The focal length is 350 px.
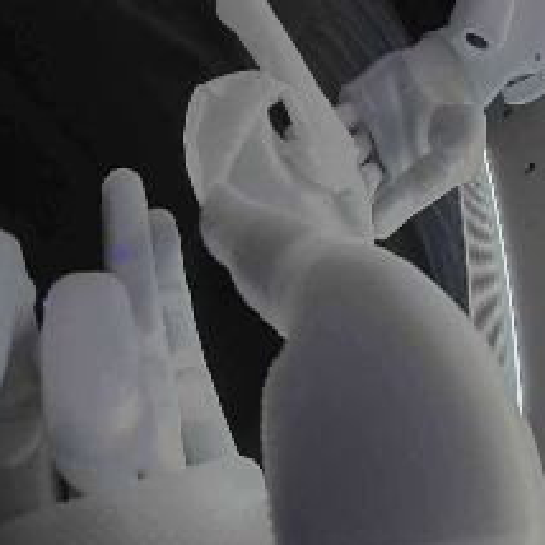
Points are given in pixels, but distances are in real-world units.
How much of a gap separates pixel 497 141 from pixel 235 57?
1989 millimetres

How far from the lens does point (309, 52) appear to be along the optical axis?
1028 mm

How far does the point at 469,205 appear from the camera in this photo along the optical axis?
73.47 inches

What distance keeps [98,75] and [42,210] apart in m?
0.226

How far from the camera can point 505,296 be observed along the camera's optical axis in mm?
1470

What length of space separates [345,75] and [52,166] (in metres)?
1.054

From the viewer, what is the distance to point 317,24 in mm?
1137

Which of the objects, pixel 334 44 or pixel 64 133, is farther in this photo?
pixel 334 44

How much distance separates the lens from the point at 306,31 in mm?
1064

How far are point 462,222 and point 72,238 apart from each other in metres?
1.981

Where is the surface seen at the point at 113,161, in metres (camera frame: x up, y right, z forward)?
(0.140, -0.242, 0.484)

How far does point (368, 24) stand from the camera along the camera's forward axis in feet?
5.177

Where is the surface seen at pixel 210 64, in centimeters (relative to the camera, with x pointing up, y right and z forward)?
(36.2, -13.0, 69.1)

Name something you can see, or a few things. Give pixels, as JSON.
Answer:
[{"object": "mask", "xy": [240, 11]}]

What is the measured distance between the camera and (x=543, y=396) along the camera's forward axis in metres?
1.136

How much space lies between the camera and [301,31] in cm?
103.9

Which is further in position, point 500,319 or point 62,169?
point 500,319

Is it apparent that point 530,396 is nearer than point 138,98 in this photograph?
No
